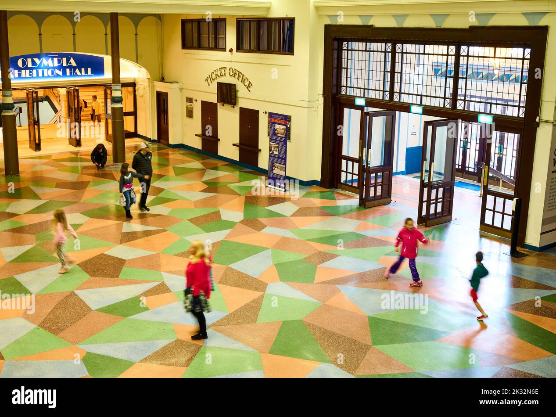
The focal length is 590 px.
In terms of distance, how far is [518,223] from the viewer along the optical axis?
12.0 metres

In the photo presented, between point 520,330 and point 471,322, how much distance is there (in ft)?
2.34

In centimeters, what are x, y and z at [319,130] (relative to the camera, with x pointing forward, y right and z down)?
(1676, 117, -222)

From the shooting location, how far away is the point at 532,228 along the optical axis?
12.2m

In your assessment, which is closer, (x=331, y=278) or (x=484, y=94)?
(x=331, y=278)

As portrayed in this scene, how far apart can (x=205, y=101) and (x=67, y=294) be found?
1197 cm

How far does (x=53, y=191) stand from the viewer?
1620 centimetres

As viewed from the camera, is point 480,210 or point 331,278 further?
point 480,210

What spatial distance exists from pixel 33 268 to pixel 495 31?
33.7 feet

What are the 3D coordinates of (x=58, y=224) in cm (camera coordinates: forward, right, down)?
(1059, -394, 30)

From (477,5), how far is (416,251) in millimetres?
5440

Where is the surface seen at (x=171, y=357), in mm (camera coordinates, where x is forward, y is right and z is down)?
(8079, -1453, 2038)

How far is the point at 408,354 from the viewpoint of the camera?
27.0ft

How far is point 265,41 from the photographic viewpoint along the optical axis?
1762 cm

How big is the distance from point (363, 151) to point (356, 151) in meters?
1.59

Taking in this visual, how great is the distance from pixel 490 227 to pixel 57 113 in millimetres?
17824

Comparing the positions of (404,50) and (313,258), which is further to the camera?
(404,50)

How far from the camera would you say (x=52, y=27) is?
19589 millimetres

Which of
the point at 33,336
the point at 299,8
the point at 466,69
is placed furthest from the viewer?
the point at 299,8

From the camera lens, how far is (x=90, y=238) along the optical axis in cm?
1272

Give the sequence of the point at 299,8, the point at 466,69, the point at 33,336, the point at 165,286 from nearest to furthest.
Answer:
1. the point at 33,336
2. the point at 165,286
3. the point at 466,69
4. the point at 299,8

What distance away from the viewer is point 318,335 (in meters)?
8.77

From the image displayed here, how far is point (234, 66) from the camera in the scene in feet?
62.4
